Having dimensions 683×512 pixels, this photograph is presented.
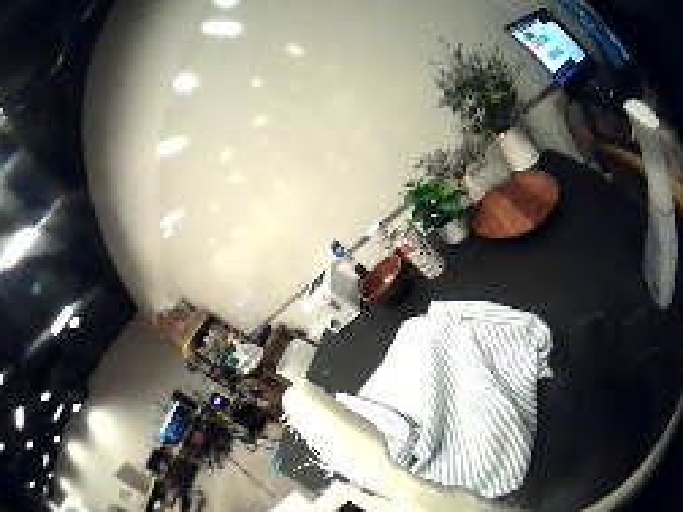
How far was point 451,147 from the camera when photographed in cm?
61.1

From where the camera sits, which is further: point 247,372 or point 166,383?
point 166,383

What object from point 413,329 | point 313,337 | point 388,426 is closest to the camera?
point 388,426

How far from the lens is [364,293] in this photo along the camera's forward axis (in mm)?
709

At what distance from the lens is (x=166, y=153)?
0.915 metres

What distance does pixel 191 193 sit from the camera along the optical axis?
3.468 feet

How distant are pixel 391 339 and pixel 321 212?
0.615m

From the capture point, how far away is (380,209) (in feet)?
2.722

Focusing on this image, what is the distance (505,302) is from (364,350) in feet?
1.403

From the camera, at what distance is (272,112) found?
700 millimetres

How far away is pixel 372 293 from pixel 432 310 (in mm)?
283

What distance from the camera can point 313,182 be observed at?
2.756 ft

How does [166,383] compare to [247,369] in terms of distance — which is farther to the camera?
[166,383]

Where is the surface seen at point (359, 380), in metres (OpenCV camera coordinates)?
(0.054, 0.354, 0.518)

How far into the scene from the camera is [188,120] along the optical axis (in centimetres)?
77.3

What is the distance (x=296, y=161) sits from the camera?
0.803m

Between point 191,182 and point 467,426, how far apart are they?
1.516 meters

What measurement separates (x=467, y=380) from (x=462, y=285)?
277mm

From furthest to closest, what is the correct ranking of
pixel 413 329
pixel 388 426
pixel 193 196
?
pixel 193 196 → pixel 413 329 → pixel 388 426

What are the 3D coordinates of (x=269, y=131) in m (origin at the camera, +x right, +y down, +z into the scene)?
(-0.290, -0.525, 0.753)

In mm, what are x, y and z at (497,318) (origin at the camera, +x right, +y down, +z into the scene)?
(278, 103, 299)

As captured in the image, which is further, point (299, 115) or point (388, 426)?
point (299, 115)

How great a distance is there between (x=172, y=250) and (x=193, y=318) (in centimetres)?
87.3
